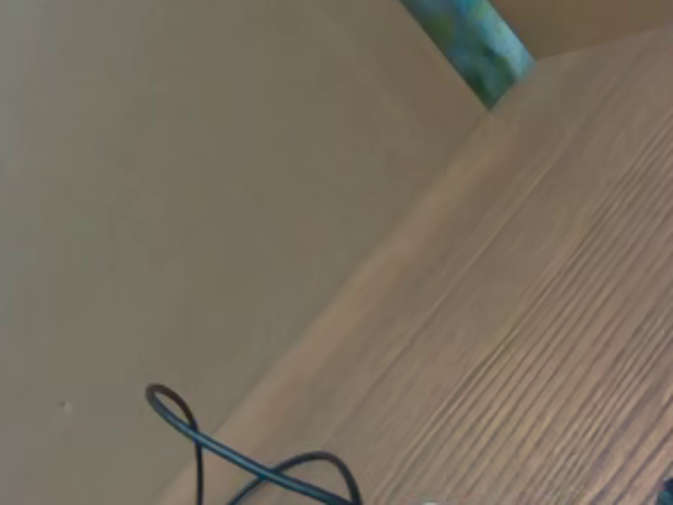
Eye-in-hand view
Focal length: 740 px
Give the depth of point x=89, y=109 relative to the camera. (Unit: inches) 23.8in.
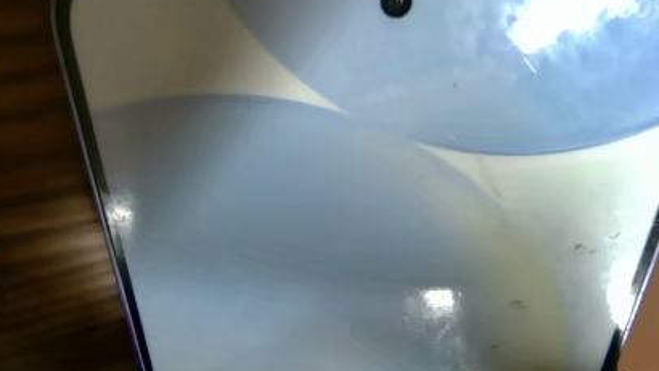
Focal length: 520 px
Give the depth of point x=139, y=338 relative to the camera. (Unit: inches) 3.2in.
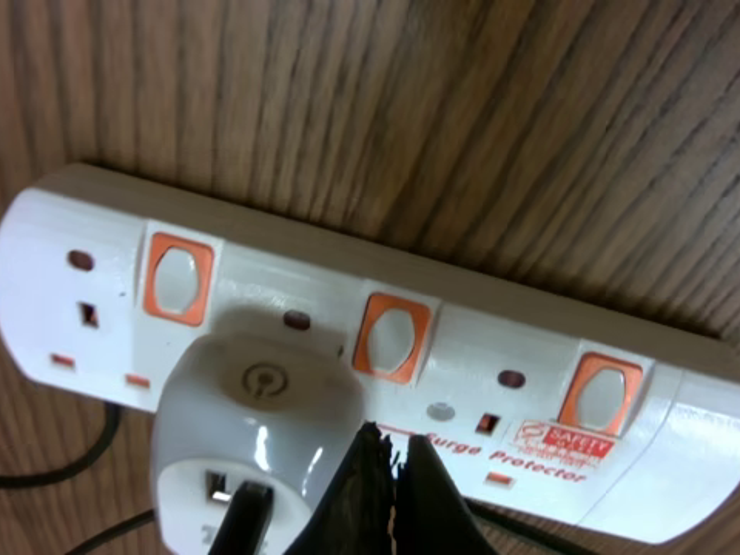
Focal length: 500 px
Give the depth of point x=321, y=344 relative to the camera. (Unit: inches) 4.9in.
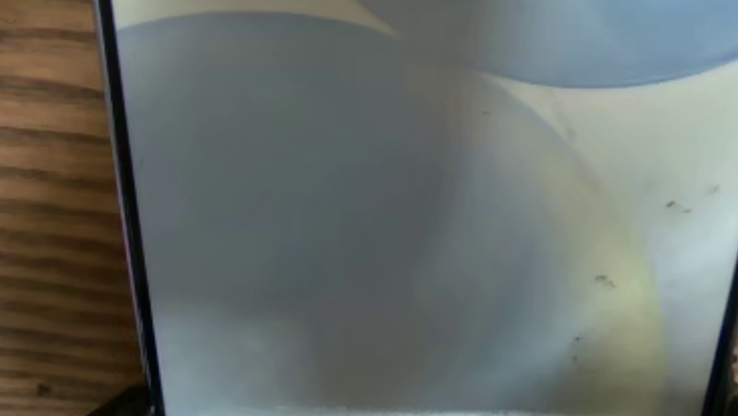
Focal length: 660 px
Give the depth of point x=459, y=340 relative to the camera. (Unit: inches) 3.0in.
